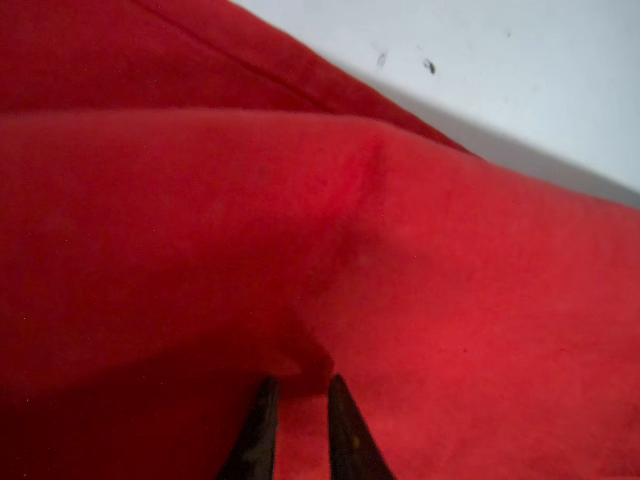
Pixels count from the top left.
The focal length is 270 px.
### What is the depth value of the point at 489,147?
Roughly 5.2 inches.

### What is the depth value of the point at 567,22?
Roughly 5.8 inches.

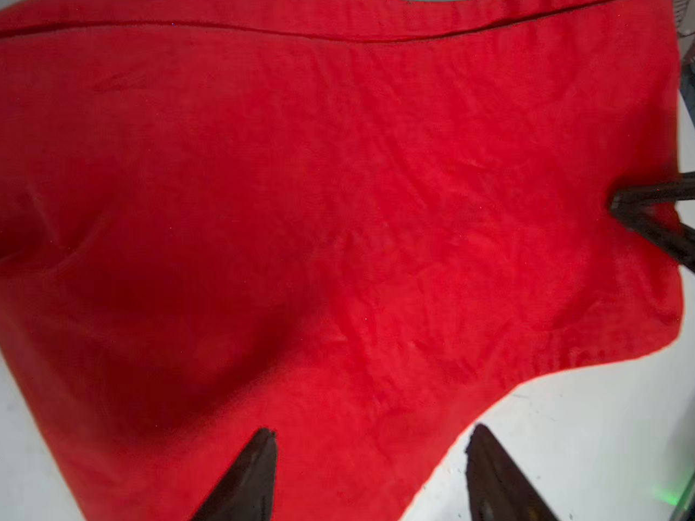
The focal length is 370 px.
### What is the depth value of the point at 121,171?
Roughly 6.1 inches.

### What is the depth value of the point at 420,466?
Roughly 8.3 inches.

